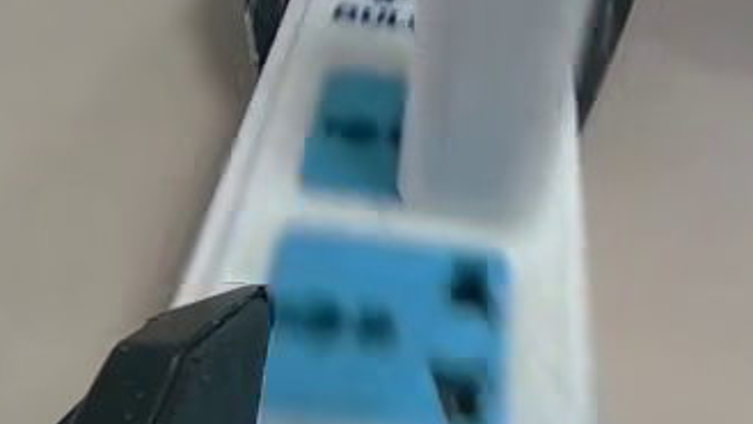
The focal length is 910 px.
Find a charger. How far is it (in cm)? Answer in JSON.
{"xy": [509, 19], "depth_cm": 11.2}
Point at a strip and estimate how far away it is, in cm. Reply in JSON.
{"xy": [408, 363], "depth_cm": 12.0}
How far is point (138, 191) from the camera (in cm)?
16.2
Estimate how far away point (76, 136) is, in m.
0.17
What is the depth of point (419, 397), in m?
0.12
